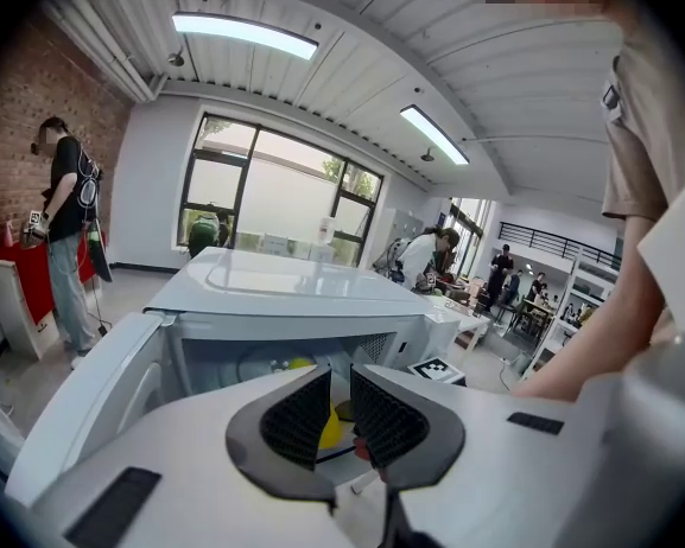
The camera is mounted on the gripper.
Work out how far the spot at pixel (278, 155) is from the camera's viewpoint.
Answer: It's roughly 267.8 cm from the lens.
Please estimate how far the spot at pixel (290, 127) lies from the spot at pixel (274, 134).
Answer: roughly 34.9 cm
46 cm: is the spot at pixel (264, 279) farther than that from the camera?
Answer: no
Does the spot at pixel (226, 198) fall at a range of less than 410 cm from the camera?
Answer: yes
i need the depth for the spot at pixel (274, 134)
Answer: Depth: 250.8 cm.
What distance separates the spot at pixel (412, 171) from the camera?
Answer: Estimated at 343.8 cm.
